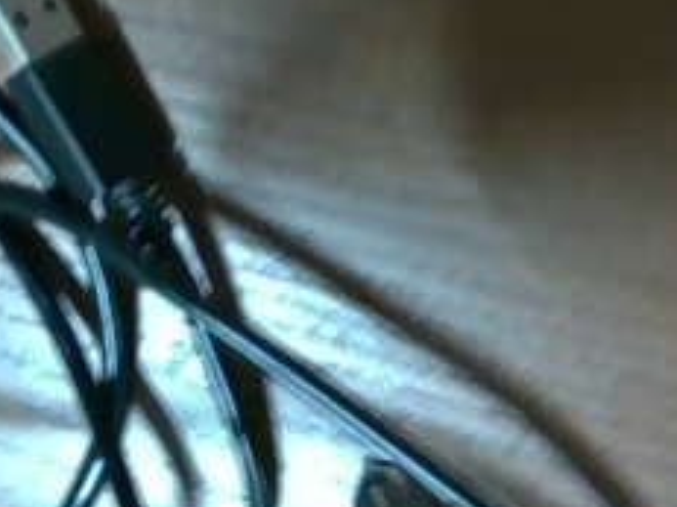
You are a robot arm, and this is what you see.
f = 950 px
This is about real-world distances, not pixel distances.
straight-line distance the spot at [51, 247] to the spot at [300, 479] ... 0.054 m.
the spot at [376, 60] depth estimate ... 0.134 m.
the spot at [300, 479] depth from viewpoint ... 0.154 m.
